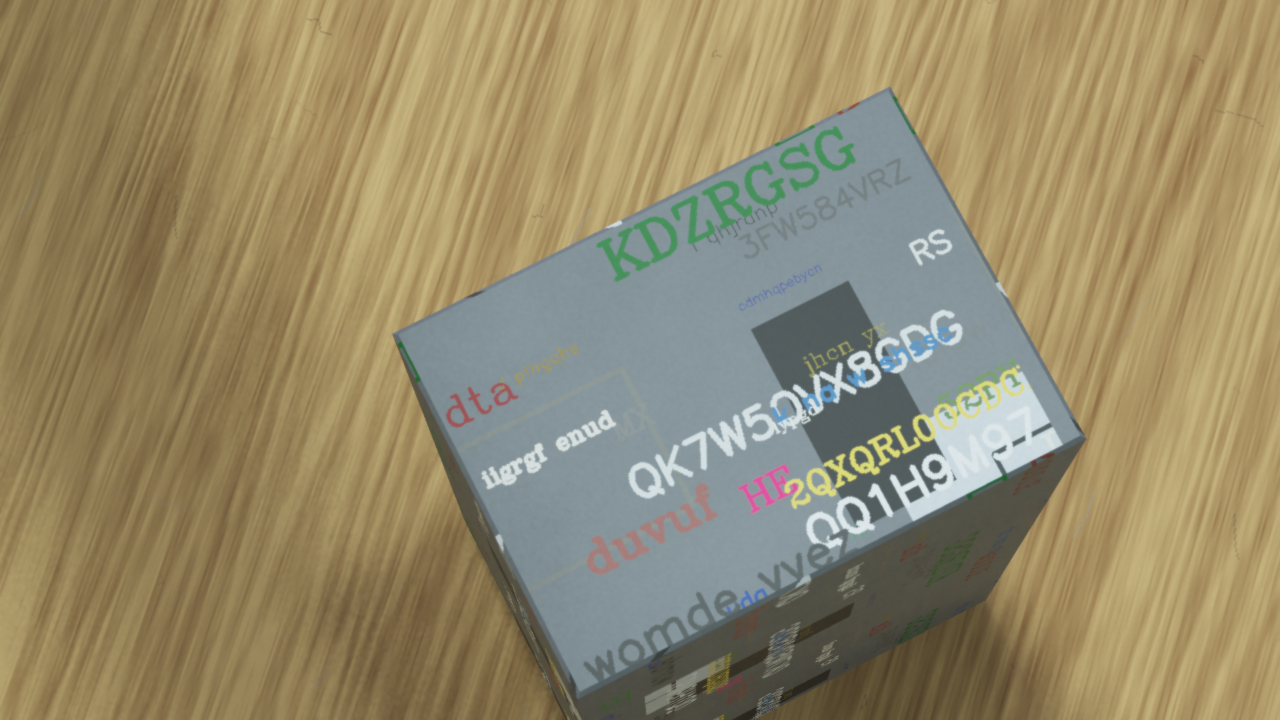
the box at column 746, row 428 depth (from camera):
50 centimetres.
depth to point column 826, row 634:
57 centimetres.
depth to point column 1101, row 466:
67 centimetres.
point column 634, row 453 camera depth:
50 centimetres.
